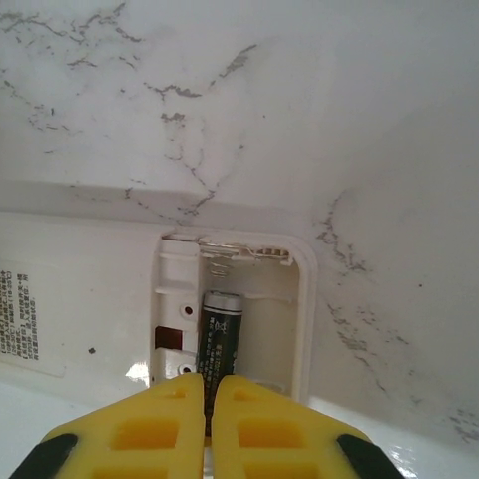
In the eye-in-hand camera, the up/down gap between the gripper's aim and the battery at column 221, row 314 is 0.02m up.
